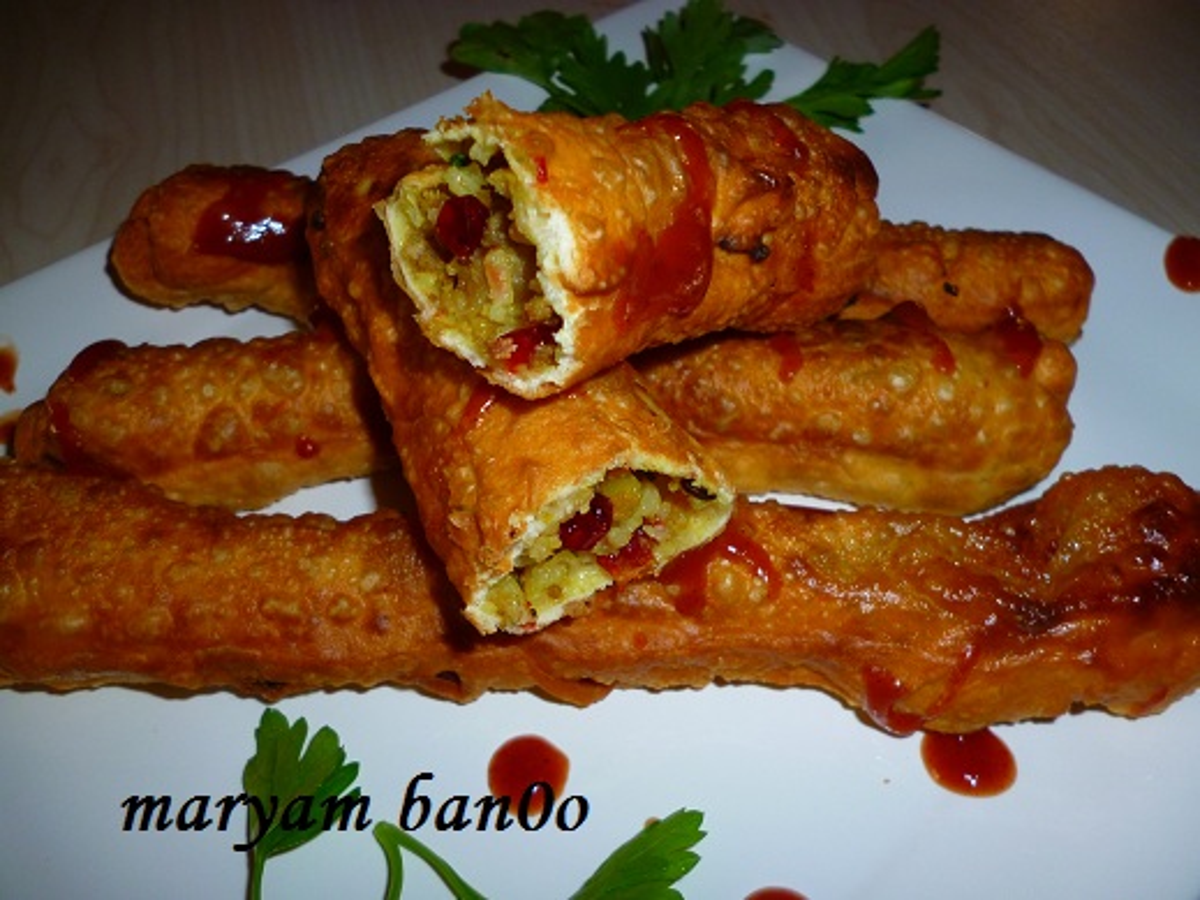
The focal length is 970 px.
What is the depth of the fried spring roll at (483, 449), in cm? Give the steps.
Endpoints: (385, 135), (605, 590)
Physical span: about 11.2 cm
Span in the image = sqrt((605 - 385)^2 + (590 - 135)^2) = 505 px
Depth = focal length * physical span / span in the image = 970 * 11.2 / 505 = 21.5 cm
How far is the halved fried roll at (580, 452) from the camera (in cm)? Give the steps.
Endpoints: (382, 137), (609, 589)
Physical span: about 11.2 cm
Span in the image = sqrt((609 - 382)^2 + (589 - 137)^2) = 506 px
Depth = focal length * physical span / span in the image = 970 * 11.2 / 506 = 21.5 cm
